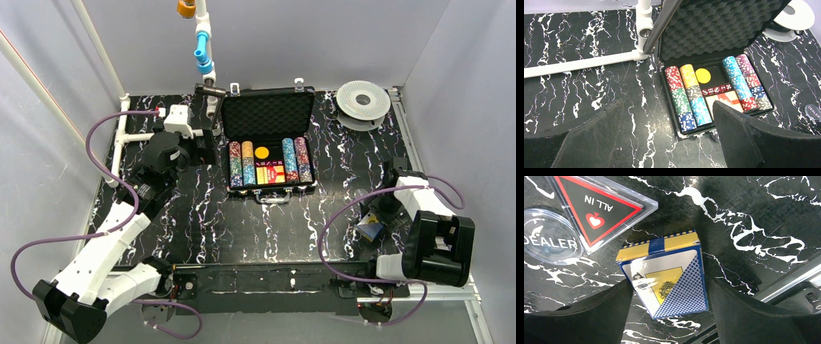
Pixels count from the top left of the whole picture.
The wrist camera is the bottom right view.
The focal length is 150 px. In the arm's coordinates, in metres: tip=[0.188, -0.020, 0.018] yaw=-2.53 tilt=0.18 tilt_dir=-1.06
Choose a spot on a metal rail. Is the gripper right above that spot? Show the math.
Metal rail: pixel (790, 281)
Going straight down, the gripper lands at: (664, 279)
Offset right in the image ~ 0.148 m
Offset up in the image ~ -0.021 m
Image right, in the arm's axes = (cos(yaw), sin(yaw)) = (cos(-2.53), sin(-2.53)) = (-0.819, -0.574)
Image up, in the arm's axes = (-sin(yaw), cos(yaw)) = (0.574, -0.819)
Move = offset right * image right + offset up * image up = 0.148 * (-0.819, -0.574) + (-0.021) * (0.574, -0.819) = (-0.133, -0.068) m
Target = tip + move = (0.188, -0.020) + (-0.133, -0.068) = (0.055, -0.088) m
Distance to move = sqrt((-0.133)**2 + (-0.068)**2) = 0.149 m
Lined up (within 0.02 m)? 0.149 >= 0.02, so no
